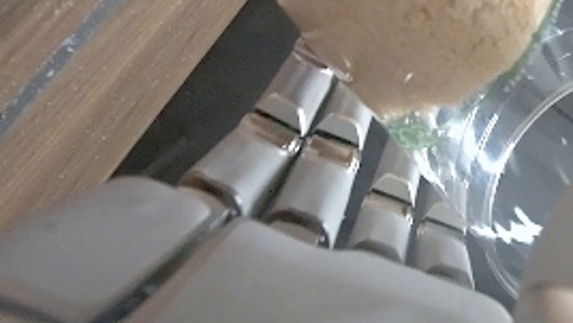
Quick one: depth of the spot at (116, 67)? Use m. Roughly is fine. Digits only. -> 0.36
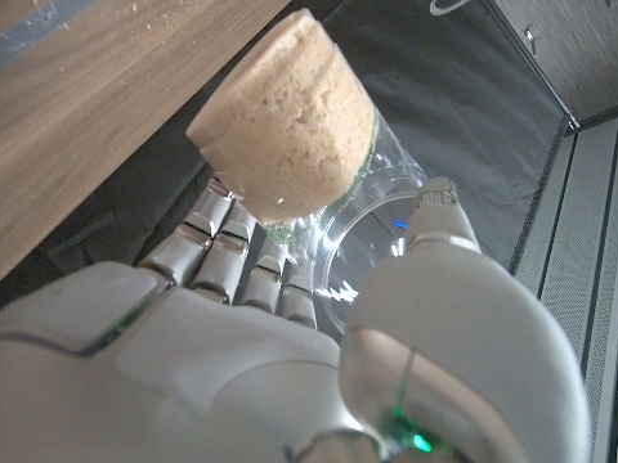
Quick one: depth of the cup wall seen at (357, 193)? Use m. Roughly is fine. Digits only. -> 0.11
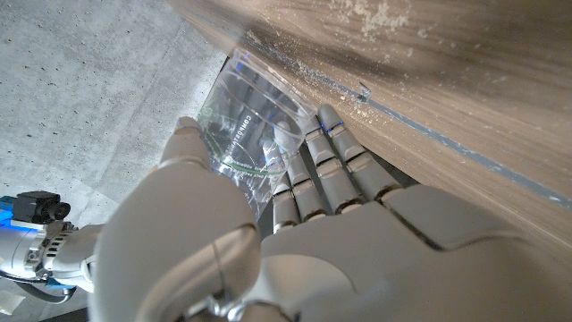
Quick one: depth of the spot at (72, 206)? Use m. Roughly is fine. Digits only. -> 0.85
